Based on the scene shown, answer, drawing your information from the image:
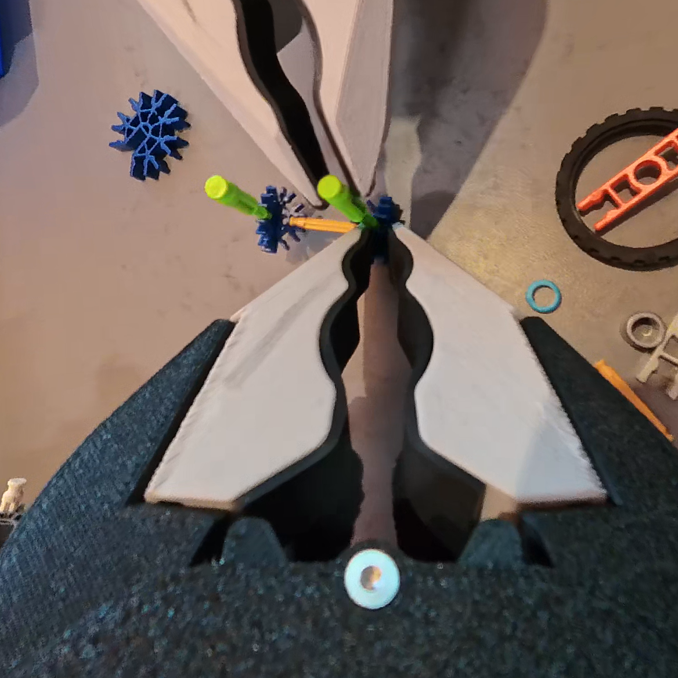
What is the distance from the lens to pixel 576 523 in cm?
6.1

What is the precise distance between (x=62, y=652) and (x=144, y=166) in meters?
0.182

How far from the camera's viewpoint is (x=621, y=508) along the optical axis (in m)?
0.062

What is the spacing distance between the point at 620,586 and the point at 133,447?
2.66 inches

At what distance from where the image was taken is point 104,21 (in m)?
0.215

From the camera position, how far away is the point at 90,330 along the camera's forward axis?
21.1cm

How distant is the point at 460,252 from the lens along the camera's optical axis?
144 mm

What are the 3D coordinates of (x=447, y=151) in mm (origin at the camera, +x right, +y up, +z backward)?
(37, 64, -146)

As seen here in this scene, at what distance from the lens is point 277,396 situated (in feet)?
0.267

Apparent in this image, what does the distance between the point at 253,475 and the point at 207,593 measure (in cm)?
1.7

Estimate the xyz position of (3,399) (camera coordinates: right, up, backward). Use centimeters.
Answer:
(-14.9, -2.4, -23.1)

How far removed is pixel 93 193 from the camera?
0.699 ft

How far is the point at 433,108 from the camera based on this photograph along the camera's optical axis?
0.484 feet

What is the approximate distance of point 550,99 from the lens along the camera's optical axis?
0.432 feet

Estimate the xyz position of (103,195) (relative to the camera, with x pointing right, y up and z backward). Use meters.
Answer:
(-0.103, 0.066, -0.211)

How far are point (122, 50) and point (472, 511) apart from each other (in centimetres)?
24.2
